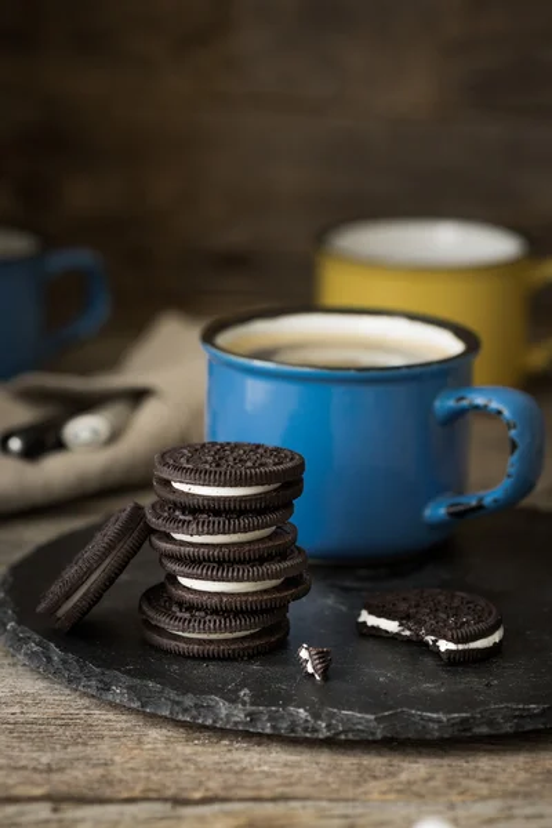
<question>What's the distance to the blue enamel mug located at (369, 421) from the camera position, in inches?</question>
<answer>28.7 inches, roughly.</answer>
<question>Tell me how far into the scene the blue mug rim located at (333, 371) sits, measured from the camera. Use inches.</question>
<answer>I'd estimate 28.5 inches.</answer>
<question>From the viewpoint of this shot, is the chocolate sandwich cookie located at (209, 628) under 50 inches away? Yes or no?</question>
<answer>yes</answer>
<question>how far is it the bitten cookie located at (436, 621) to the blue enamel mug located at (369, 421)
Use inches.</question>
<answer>Close to 3.3 inches.</answer>
